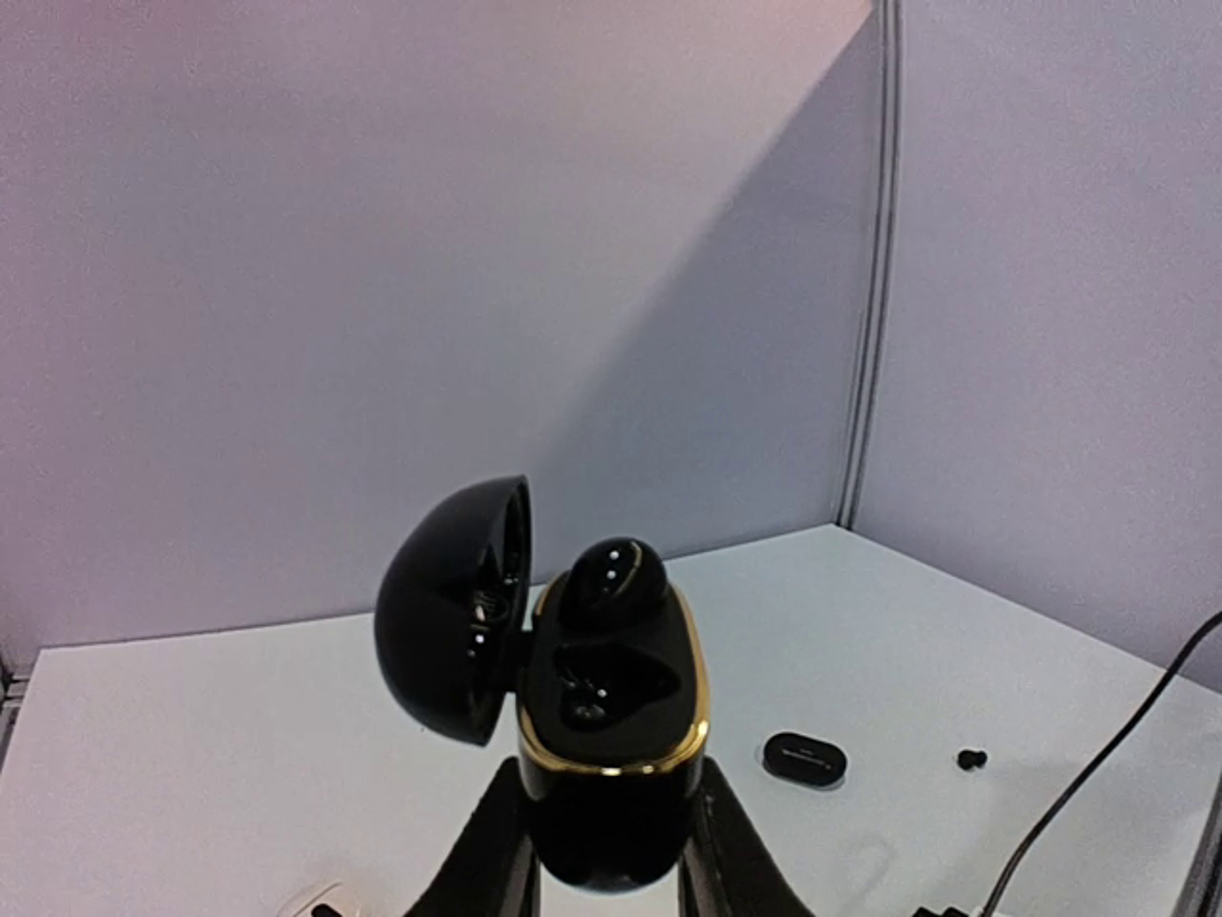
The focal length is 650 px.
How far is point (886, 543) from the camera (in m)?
1.009
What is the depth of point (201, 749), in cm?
39.7
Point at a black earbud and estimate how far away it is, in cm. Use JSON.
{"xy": [617, 581], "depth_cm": 8.7}
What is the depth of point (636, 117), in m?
0.669
